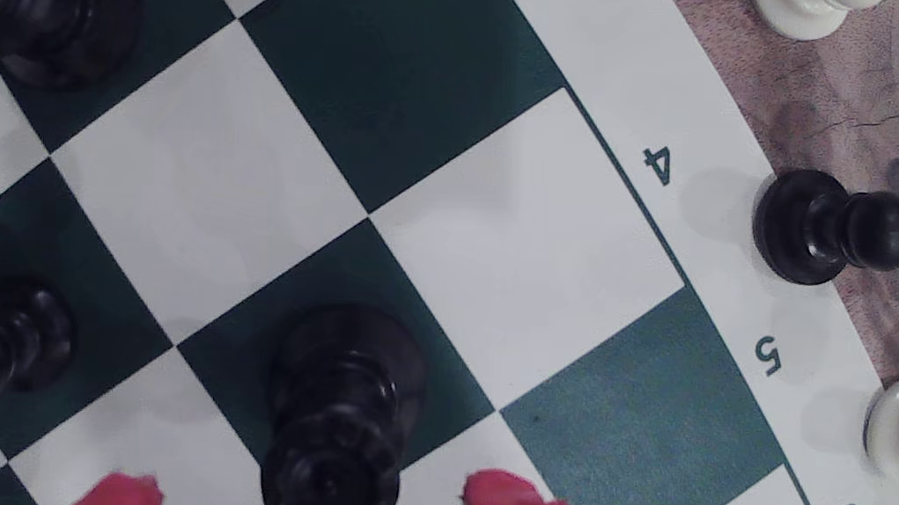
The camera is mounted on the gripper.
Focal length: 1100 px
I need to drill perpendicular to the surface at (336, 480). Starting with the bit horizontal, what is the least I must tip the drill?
About 86 deg.

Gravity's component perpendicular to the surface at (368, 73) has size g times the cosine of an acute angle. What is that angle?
About 0 deg.

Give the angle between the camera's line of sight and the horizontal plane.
About 83 deg.

